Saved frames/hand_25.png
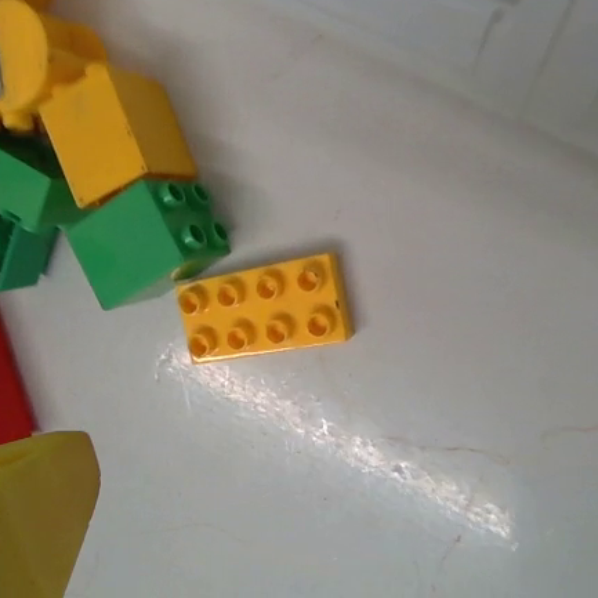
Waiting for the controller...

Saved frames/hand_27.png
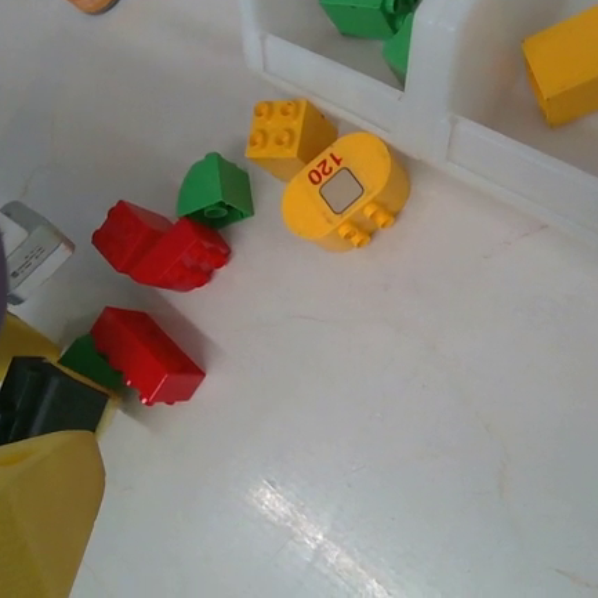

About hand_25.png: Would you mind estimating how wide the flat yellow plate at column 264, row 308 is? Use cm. 3.1
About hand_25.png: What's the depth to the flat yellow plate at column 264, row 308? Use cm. 19.7
